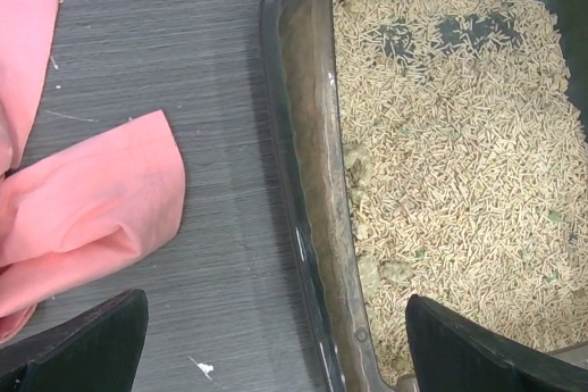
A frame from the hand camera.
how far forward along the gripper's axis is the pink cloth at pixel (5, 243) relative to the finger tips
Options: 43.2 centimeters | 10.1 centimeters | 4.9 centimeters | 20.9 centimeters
10.1 centimeters
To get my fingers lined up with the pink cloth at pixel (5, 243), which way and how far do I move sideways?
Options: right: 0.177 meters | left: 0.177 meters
left: 0.177 meters
